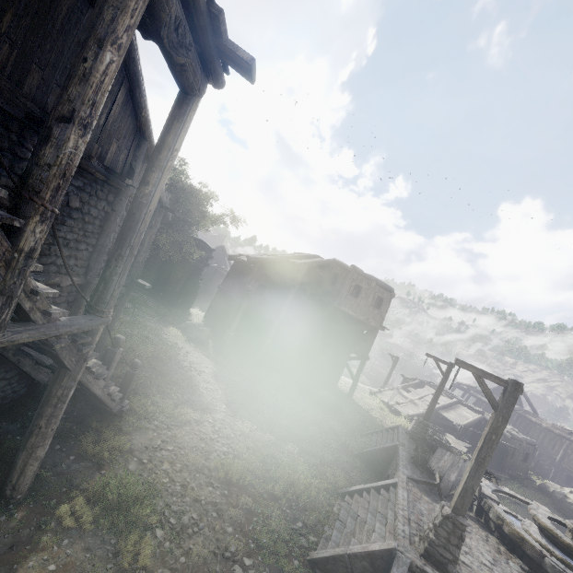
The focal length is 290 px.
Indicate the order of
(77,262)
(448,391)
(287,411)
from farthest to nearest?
(448,391)
(287,411)
(77,262)

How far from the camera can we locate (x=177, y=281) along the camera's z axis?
1094 inches

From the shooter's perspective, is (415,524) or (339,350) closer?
(415,524)

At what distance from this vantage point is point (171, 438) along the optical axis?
376 inches

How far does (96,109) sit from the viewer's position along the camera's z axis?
11.8ft

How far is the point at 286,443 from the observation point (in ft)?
41.7

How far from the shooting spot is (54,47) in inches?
198

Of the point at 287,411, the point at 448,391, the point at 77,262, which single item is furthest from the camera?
the point at 448,391

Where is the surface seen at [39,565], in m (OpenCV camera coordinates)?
(-4.09, 4.61, 4.90)

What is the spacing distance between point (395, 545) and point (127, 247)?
8.93 metres

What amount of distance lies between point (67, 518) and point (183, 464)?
3.26 metres

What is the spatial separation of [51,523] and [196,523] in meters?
2.93

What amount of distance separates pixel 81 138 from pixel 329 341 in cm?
2144

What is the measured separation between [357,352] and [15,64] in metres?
24.9

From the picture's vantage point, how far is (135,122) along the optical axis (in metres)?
7.78

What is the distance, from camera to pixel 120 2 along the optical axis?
11.2 feet

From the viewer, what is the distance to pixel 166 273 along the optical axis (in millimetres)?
31425

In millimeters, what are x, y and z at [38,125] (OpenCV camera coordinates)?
(-4232, -2735, 5029)

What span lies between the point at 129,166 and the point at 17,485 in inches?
300

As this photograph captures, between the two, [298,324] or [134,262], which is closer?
[134,262]

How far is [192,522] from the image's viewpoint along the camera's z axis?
22.8 feet

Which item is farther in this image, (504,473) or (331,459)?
(504,473)

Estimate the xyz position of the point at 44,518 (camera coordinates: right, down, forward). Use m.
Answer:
(-4.55, 4.37, 5.57)
